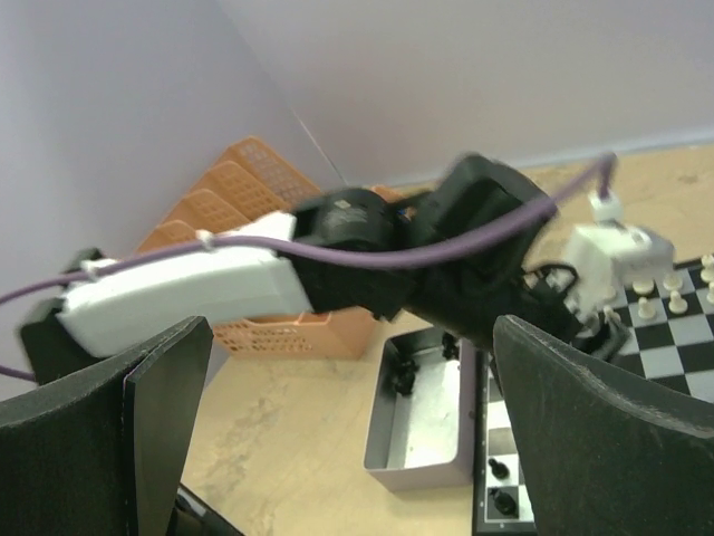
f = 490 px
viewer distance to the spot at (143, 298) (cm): 31.5
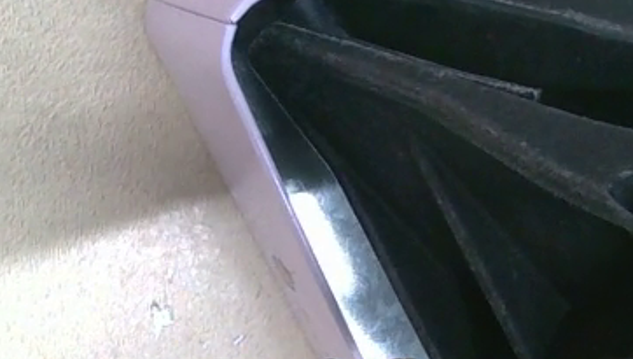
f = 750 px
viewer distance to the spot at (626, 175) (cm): 9.9
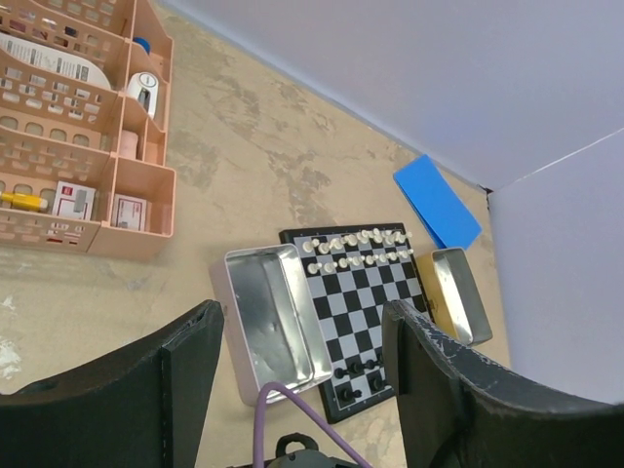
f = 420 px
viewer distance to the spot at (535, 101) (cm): 84.2
